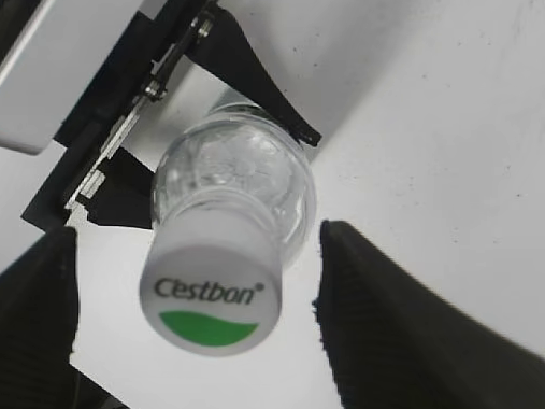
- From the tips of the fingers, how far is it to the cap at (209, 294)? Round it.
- Approx. 1 centimeter.
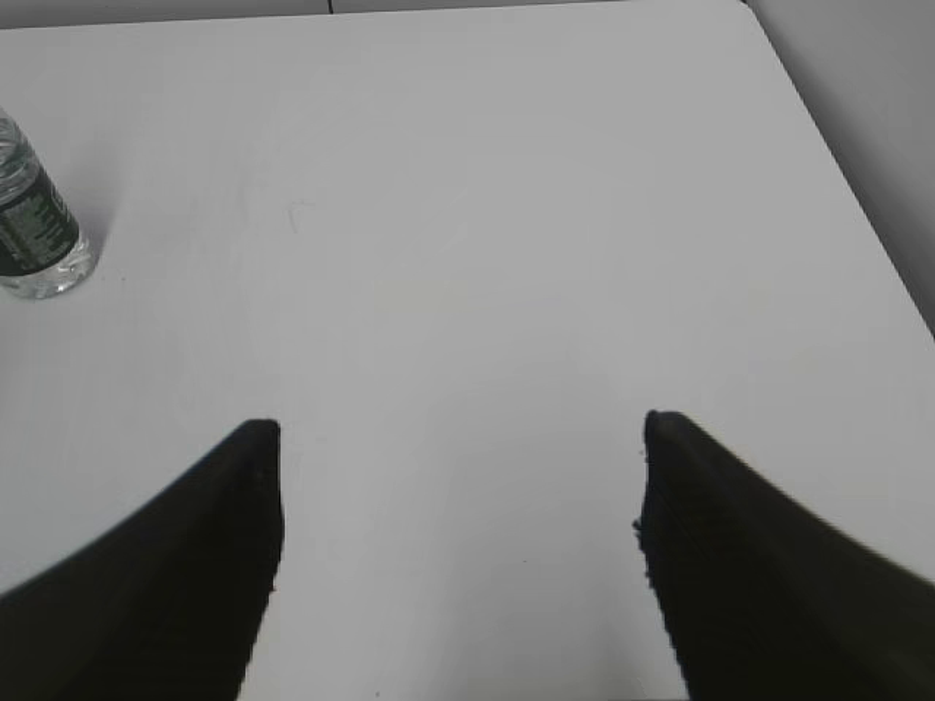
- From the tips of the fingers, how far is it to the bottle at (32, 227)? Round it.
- Approx. 38 centimeters.
